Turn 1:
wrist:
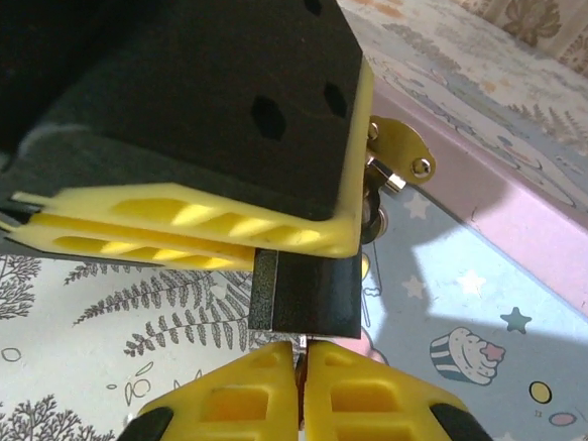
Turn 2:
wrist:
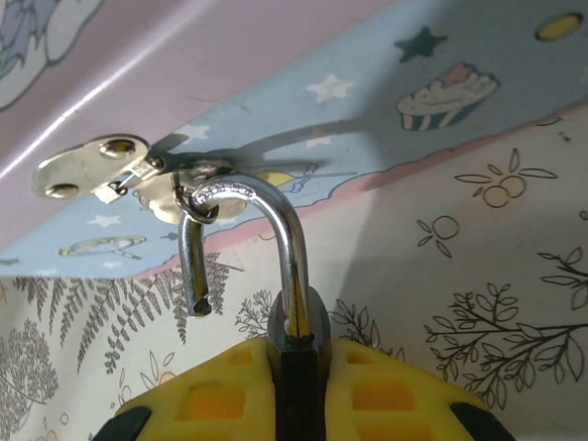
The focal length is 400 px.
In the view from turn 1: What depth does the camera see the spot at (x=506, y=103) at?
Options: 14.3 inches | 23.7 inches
14.3 inches
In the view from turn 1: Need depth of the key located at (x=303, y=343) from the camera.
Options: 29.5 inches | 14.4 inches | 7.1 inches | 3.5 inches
3.5 inches
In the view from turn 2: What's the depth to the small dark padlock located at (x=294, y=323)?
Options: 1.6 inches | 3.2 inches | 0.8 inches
3.2 inches
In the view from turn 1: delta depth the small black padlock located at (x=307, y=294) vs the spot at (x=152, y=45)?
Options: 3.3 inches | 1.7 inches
1.7 inches
